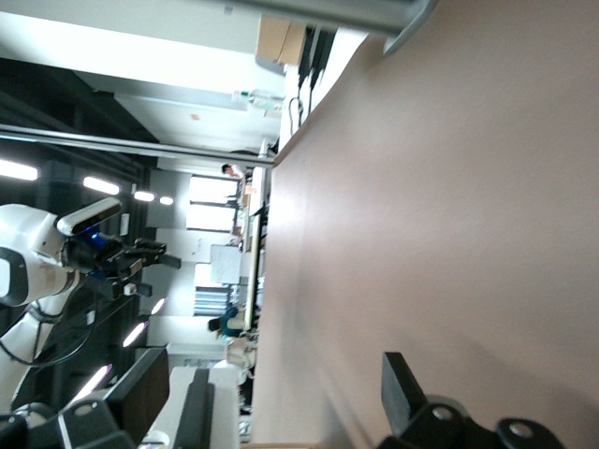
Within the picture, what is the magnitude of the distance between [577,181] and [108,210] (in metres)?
0.646

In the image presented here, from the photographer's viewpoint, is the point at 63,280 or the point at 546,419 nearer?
the point at 546,419

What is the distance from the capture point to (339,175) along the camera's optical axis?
1.566 ft

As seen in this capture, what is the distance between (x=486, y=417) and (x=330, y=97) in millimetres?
478

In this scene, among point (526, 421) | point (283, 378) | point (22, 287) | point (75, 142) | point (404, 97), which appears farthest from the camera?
point (75, 142)

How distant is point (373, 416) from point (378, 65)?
0.330 metres

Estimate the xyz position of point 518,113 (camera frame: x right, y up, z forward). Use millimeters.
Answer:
(102, 53, 169)

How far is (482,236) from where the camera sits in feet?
0.617

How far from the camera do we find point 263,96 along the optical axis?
139.4 centimetres

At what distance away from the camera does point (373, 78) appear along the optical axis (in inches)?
14.42

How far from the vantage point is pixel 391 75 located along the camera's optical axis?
0.319 meters

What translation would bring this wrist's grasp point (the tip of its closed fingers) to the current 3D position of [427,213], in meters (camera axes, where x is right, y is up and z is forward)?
(0.096, 0.068, 0.082)

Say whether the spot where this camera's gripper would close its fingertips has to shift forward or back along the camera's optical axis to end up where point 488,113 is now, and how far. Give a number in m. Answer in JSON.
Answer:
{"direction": "forward", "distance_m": 0.026}

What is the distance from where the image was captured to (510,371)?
16.4 centimetres

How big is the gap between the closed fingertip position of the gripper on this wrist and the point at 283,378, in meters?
0.726

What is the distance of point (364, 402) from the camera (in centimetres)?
33.9

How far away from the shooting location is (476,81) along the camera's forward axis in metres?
0.200

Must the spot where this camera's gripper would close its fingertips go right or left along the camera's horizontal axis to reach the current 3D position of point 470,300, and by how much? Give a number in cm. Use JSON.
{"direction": "right", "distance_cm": 10.2}

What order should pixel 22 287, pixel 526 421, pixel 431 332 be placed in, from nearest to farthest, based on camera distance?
1. pixel 526 421
2. pixel 431 332
3. pixel 22 287

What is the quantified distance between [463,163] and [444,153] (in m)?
0.023

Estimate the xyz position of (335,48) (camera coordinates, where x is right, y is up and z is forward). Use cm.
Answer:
(5.7, 30.1, 61.0)

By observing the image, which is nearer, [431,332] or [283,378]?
[431,332]

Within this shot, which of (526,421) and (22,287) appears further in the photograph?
(22,287)

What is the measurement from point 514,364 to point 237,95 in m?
1.405

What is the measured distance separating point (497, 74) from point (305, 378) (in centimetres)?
54.2

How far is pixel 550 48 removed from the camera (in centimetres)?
15.3

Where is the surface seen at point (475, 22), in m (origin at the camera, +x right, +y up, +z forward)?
(0.099, 0.116, 0.205)
